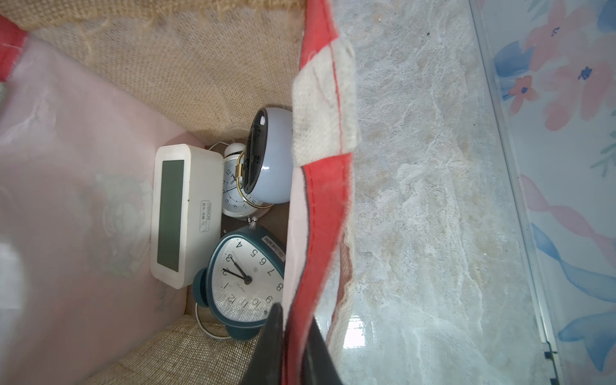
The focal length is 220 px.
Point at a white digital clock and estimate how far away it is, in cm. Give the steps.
Pixel: (180, 213)
Endpoints: (152, 215), (221, 218)
Apparent span = √((221 - 152)² + (218 - 215)²) = 69 px
True span ≈ 7.9 cm
Distance = focal length · true span / apparent span = 220 · 7.9 / 69 = 25.2 cm
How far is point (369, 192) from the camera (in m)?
0.321
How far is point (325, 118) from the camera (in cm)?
8.3
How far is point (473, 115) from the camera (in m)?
0.326
